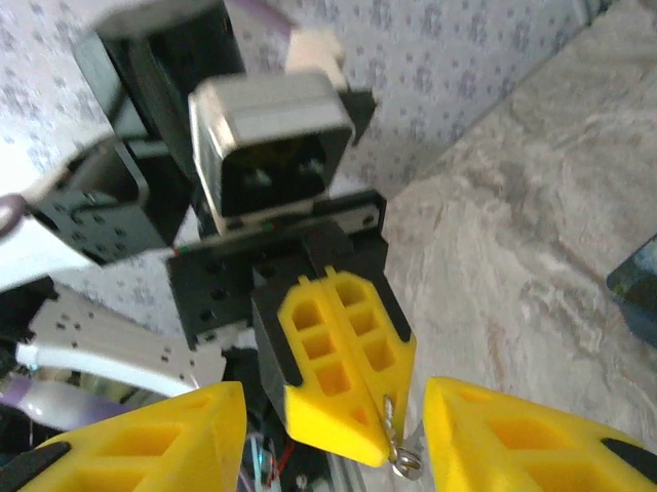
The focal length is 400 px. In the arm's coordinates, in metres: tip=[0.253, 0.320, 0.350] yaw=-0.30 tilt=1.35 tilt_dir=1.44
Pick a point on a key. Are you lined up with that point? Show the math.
Key: at (408, 465)
Going straight down, the gripper lands: below the image
Gap right in the image ~ -0.011 m
Gap up in the image ~ 0.003 m
Image right, in the arm's axes = (cos(yaw), sin(yaw)) = (cos(-0.30), sin(-0.30)) = (0.955, -0.296)
Image up, in the arm's axes = (-sin(yaw), cos(yaw)) = (0.296, 0.955)
Move = gap right * image right + gap up * image up = -0.011 * (0.955, -0.296) + 0.003 * (0.296, 0.955) = (-0.010, 0.006) m
New position = tip + move = (0.253, 0.320) + (-0.010, 0.006) = (0.243, 0.326) m
Length of the move = sqrt((-0.010)**2 + 0.006**2) = 0.012 m
Lined up (within 0.02 m)? 0.012 < 0.02, so yes
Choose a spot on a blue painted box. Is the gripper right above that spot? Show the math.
Blue painted box: at (639, 287)
Going straight down, the gripper lands: below the image
Gap right in the image ~ 0.104 m
Gap up in the image ~ 0.158 m
Image right, in the arm's axes = (cos(yaw), sin(yaw)) = (cos(-0.30), sin(-0.30)) = (0.955, -0.296)
Image up, in the arm's axes = (-sin(yaw), cos(yaw)) = (0.296, 0.955)
Move = gap right * image right + gap up * image up = 0.104 * (0.955, -0.296) + 0.158 * (0.296, 0.955) = (0.146, 0.120) m
New position = tip + move = (0.253, 0.320) + (0.146, 0.120) = (0.399, 0.440) m
Length of the move = sqrt(0.146**2 + 0.120**2) = 0.189 m
Lined up (within 0.02 m)? 0.189 >= 0.02, so no
